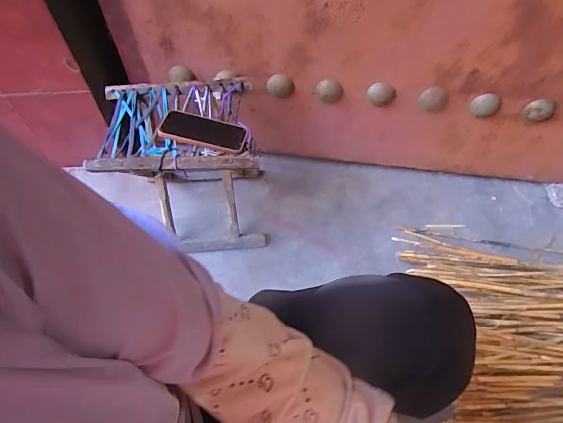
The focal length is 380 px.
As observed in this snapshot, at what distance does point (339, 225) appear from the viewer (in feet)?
3.312

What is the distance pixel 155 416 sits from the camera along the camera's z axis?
0.224m

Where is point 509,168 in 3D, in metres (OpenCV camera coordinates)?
(0.620, -0.117, 1.027)

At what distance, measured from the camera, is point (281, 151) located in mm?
1115

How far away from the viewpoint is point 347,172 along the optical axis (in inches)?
43.31

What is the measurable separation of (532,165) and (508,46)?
39.4 cm

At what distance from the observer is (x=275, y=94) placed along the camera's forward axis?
36.35 inches

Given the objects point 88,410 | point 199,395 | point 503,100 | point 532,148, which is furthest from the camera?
point 532,148

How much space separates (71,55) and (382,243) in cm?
83.9

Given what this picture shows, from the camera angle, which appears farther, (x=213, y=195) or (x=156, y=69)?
(x=213, y=195)

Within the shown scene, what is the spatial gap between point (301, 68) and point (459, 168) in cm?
53.1

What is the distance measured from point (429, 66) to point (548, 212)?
21.92 inches

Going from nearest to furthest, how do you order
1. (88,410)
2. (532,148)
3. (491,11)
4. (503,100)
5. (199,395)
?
(88,410), (199,395), (491,11), (503,100), (532,148)

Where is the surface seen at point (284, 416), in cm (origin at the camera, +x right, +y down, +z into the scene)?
(0.2, 15.9, 29.3)

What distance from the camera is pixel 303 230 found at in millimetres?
1001

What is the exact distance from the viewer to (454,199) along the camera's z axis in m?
1.047

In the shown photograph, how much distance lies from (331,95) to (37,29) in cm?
64.6

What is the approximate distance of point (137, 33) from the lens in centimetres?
85.3

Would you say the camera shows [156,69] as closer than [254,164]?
No

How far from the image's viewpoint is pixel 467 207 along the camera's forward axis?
1.036 meters

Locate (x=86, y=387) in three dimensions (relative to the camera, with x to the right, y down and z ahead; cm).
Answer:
(-9.1, 8.2, 17.7)

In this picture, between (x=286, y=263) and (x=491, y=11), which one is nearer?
(x=491, y=11)

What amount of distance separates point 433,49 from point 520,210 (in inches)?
21.35
